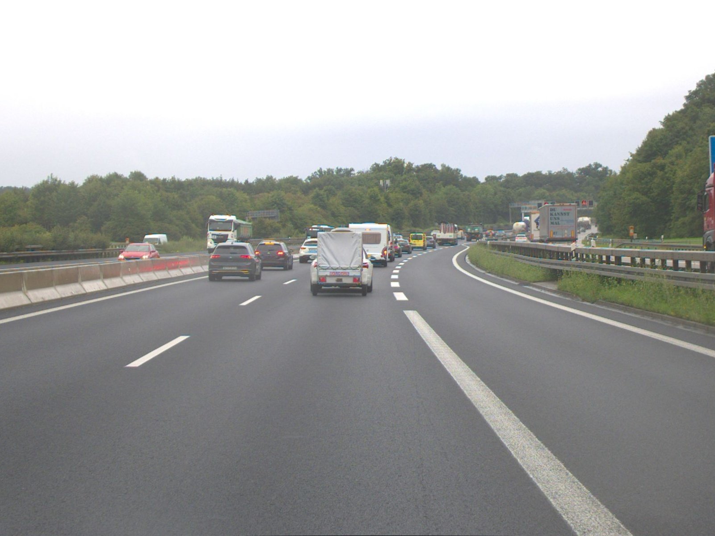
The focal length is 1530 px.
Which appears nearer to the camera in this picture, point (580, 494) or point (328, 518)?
point (328, 518)

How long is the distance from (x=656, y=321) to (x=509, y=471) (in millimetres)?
19586

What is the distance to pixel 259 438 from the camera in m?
11.8

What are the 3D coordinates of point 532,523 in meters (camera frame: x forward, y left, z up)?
(8.40, -0.96, -1.39)

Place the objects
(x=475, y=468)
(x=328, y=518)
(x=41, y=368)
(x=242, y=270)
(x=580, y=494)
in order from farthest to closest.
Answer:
(x=242, y=270) > (x=41, y=368) > (x=475, y=468) > (x=580, y=494) > (x=328, y=518)

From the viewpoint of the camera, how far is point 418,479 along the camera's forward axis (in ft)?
32.3

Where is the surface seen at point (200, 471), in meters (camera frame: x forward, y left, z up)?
(10.09, 1.03, -1.33)

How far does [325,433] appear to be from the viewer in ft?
39.9

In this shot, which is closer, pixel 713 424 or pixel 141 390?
pixel 713 424

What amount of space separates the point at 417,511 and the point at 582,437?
3.64 meters

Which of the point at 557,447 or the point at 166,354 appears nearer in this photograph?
the point at 557,447

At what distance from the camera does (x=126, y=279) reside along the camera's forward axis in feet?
155

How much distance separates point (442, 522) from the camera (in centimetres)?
842

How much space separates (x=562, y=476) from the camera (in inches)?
393

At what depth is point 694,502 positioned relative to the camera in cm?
910

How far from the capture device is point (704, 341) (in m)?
23.6

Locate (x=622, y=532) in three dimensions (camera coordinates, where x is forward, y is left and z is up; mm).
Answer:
(8077, -1398, -1387)

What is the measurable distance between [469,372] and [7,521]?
997 cm

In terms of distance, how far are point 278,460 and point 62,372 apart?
7695 mm

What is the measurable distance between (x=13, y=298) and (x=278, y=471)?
23600mm

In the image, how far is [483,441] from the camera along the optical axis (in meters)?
11.5

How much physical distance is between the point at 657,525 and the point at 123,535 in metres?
2.85

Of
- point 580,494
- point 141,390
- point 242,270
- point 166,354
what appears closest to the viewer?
point 580,494
